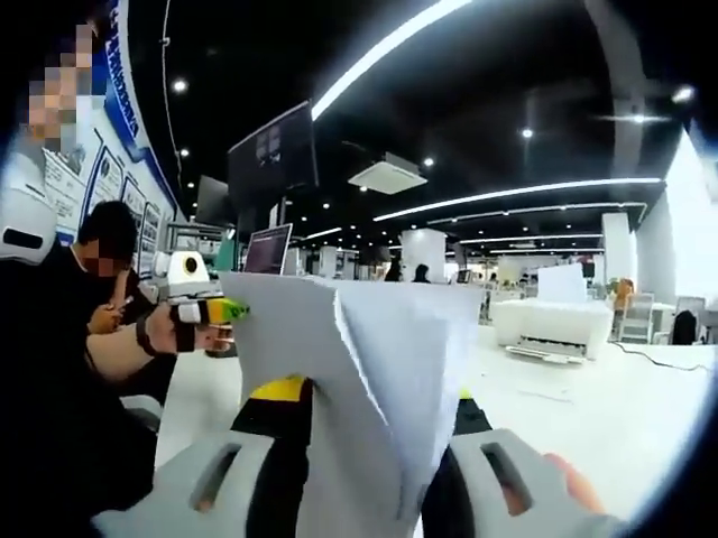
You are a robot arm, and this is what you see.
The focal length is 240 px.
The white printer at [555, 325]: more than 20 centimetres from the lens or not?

Yes.

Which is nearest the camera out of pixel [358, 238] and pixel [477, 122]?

Pixel [477, 122].

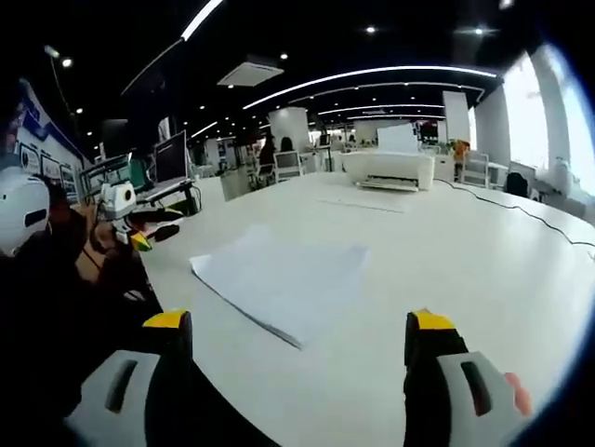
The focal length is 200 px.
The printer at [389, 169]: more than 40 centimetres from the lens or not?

Yes.

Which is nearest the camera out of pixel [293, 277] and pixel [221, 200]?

Pixel [293, 277].

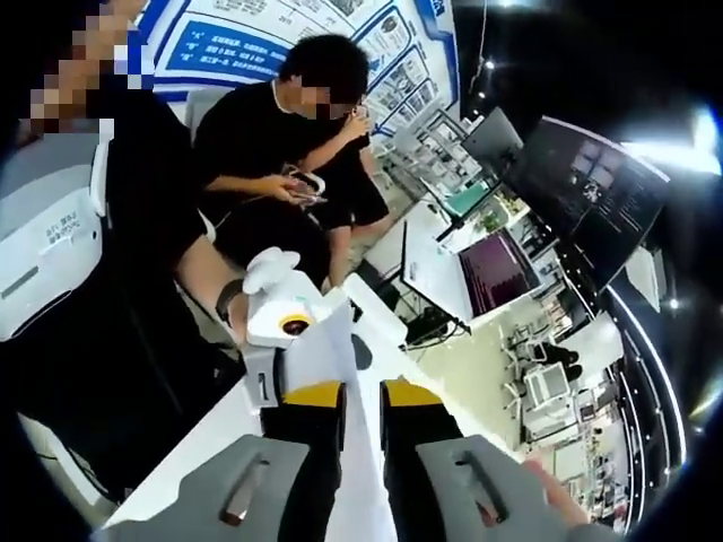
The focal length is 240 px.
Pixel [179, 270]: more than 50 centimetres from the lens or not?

No.

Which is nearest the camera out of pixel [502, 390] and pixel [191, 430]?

Pixel [191, 430].

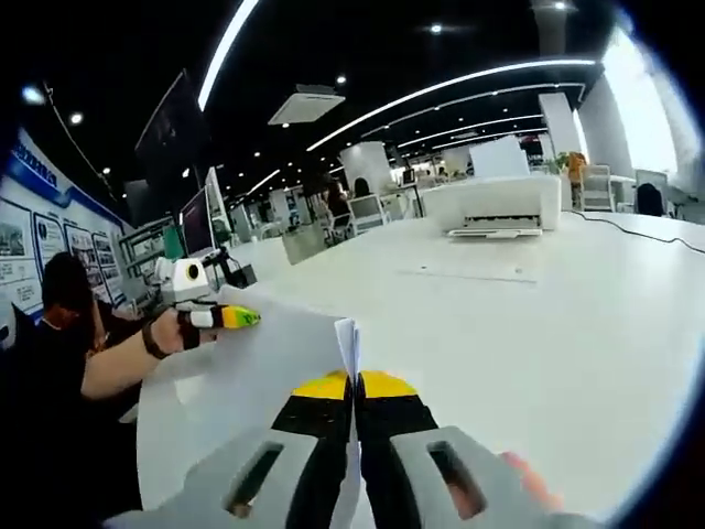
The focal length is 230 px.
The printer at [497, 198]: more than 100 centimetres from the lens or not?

No.

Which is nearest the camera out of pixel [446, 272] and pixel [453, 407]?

Pixel [453, 407].

